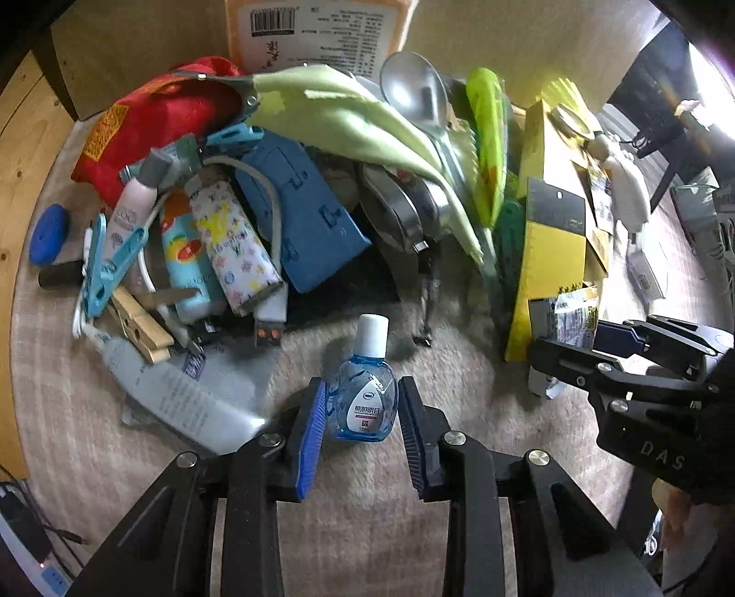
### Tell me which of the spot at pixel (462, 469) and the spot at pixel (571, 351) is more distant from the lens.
the spot at pixel (571, 351)

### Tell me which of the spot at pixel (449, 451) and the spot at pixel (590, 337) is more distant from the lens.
the spot at pixel (590, 337)

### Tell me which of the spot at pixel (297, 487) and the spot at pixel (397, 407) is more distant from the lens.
the spot at pixel (397, 407)

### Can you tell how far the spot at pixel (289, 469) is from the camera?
6.6 cm

